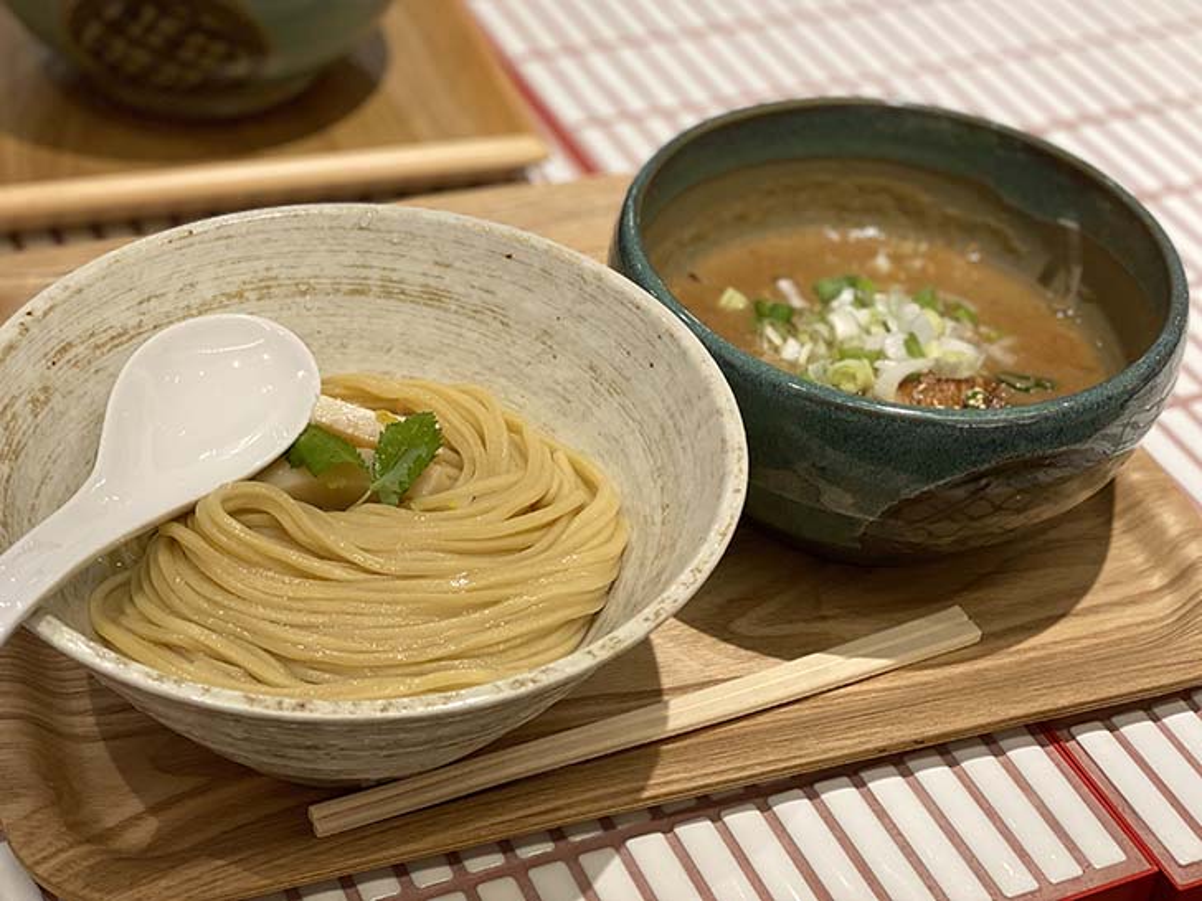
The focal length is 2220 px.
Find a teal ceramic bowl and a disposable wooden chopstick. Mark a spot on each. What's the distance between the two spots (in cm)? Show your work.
Teal ceramic bowl: pixel (899, 446), depth: about 62.1 cm
Disposable wooden chopstick: pixel (656, 721), depth: about 62.1 cm
Difference across the image: about 10.3 cm
Depth difference = 62.1 - 62.1 = 0.0 cm
Distance = sqrt(difference across the image^2 + depth difference^2) = sqrt(10.3^2 + 0.0^2) = 10.3 cm
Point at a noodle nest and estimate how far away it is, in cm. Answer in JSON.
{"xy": [382, 568], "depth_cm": 61.5}
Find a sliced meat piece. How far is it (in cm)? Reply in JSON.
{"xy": [953, 393], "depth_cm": 70.3}
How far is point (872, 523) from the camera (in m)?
0.645
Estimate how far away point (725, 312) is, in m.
0.732
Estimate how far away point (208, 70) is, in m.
0.862
